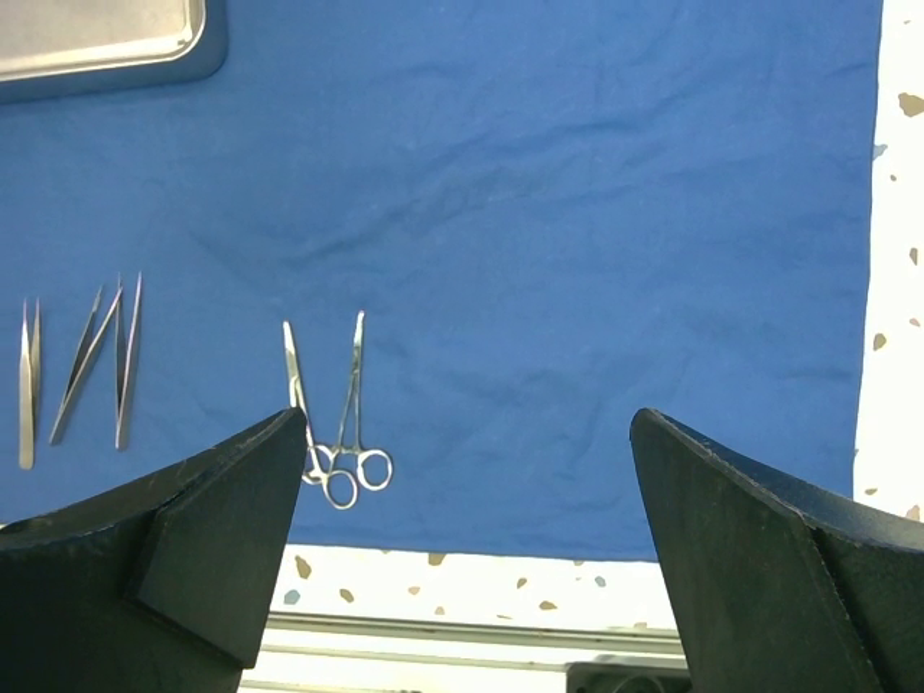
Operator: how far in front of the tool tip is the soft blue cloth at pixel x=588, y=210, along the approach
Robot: 24.1 centimeters in the pointing direction.
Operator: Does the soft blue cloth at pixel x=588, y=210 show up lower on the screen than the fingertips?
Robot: No.
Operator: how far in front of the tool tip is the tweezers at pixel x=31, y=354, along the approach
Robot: 19.2 centimeters in the pointing direction.
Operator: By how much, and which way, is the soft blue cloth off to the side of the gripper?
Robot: About 7.9 centimeters right.
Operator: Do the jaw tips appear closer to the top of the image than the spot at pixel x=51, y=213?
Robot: No.
